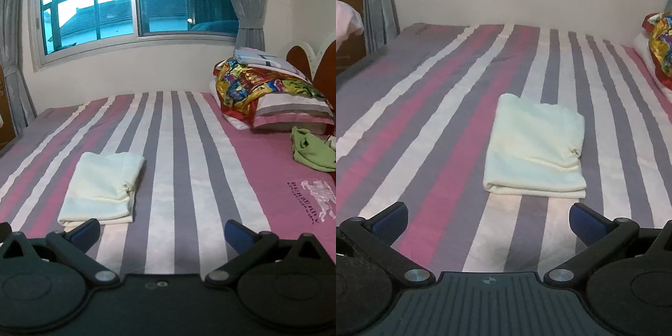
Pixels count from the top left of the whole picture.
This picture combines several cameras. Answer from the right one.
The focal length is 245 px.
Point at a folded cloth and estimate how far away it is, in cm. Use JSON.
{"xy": [536, 148], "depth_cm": 47.2}
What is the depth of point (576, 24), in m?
1.204
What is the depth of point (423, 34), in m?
1.175
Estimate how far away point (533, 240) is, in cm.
34.7
